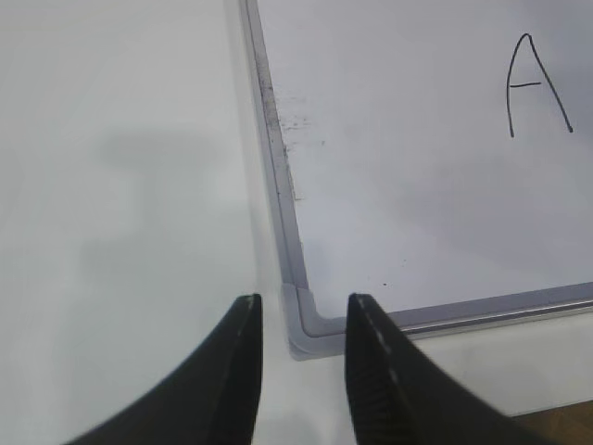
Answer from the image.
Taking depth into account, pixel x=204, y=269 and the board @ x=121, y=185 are ten centimetres apart.
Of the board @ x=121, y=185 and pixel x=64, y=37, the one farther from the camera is pixel x=64, y=37.
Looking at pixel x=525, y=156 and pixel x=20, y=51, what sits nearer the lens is pixel x=525, y=156.
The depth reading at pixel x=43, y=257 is thirty-four centimetres.
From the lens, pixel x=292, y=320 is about thirty-one centimetres away.
